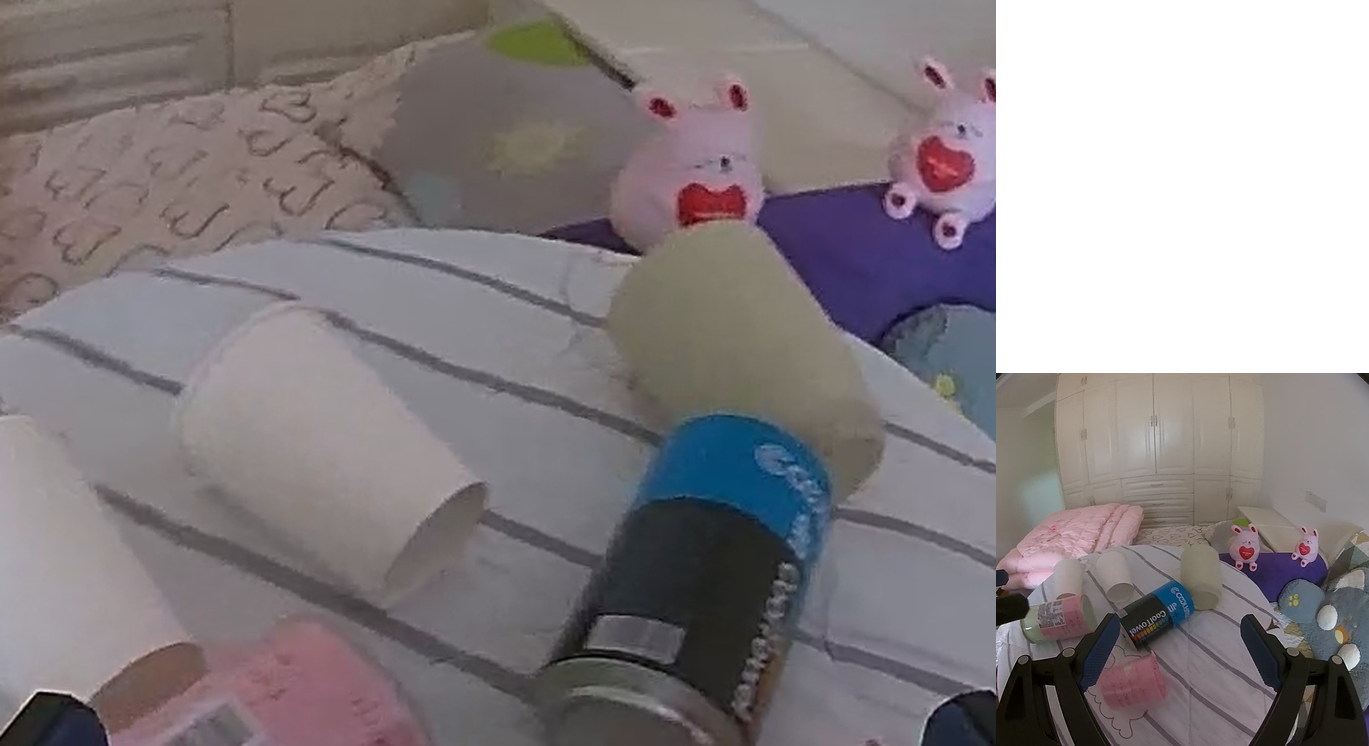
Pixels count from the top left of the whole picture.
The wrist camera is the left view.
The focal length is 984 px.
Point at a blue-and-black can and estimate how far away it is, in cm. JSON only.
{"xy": [699, 599], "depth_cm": 25.7}
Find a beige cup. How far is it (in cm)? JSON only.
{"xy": [747, 343], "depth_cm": 34.4}
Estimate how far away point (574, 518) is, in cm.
35.0
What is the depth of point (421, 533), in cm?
29.7
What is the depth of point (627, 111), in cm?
119.3
